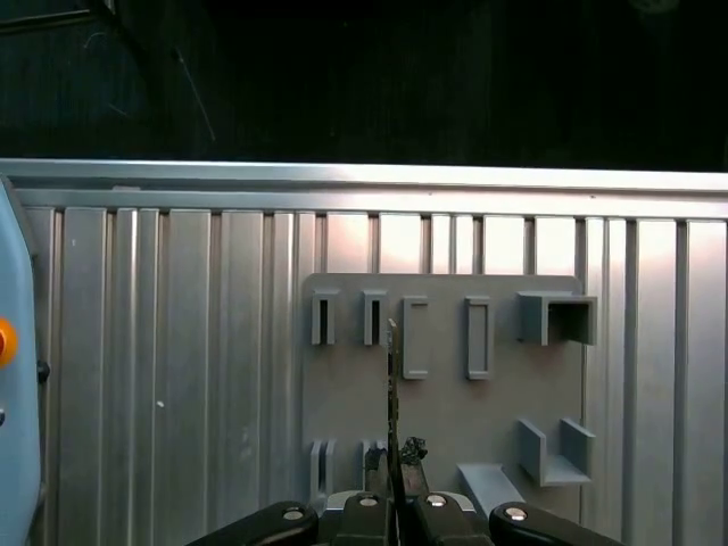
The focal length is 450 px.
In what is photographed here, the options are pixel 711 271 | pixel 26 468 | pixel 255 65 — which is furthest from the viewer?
pixel 255 65

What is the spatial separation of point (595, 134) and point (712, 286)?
0.93 meters

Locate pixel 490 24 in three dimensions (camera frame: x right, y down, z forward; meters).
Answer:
(0.329, -0.652, 1.145)

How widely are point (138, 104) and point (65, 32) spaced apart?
0.26 m

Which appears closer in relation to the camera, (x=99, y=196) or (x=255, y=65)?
(x=99, y=196)

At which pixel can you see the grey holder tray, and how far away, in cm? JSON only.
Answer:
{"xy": [444, 398], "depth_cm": 33.3}

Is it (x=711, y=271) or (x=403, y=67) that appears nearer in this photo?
(x=711, y=271)

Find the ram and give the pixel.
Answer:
(393, 388)

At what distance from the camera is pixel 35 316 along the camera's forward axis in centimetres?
33.1

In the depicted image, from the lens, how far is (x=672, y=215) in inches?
13.54

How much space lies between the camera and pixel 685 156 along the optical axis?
1.14 m

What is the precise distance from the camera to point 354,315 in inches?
13.10

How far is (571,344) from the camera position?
1.104 feet

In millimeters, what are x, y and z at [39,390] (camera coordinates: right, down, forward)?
(-236, 81, 325)

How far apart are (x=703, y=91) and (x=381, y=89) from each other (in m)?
0.83

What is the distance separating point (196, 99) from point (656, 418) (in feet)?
3.80

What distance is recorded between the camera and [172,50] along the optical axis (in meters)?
1.13

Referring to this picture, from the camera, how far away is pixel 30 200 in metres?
0.33

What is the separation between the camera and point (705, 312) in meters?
0.34
